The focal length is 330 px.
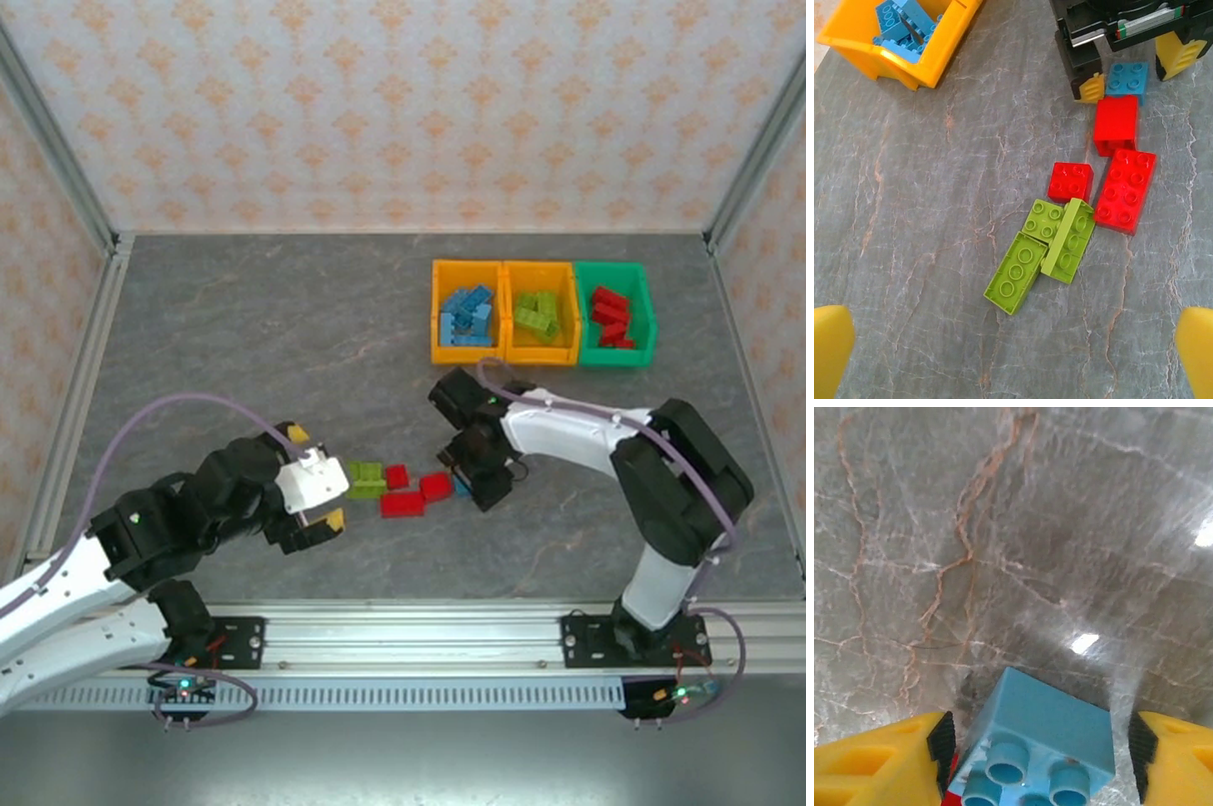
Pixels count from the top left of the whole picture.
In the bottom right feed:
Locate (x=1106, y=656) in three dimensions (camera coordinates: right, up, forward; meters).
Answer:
(0.023, -0.012, 0.079)

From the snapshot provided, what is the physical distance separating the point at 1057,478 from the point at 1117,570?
2.3cm

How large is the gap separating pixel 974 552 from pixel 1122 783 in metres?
0.088

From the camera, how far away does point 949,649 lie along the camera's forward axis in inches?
3.43

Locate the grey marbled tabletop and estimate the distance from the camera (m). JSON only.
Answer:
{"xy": [1020, 532], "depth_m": 0.067}

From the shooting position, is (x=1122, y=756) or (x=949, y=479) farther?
(x=1122, y=756)

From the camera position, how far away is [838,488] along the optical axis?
0.230 feet

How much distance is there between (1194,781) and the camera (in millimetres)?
57

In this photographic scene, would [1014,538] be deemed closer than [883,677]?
Yes

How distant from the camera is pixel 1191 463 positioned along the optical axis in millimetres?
55

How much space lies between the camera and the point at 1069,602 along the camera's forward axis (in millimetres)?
73

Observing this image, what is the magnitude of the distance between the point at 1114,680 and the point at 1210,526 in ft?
0.143

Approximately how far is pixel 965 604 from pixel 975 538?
0.017m

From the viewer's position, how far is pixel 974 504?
6.6 cm

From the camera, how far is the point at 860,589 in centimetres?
8.3

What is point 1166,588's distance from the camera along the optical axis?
0.067 m

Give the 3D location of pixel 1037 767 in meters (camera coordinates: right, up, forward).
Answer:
(0.006, -0.039, 0.078)

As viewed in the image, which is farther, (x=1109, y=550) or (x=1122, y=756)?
(x=1122, y=756)
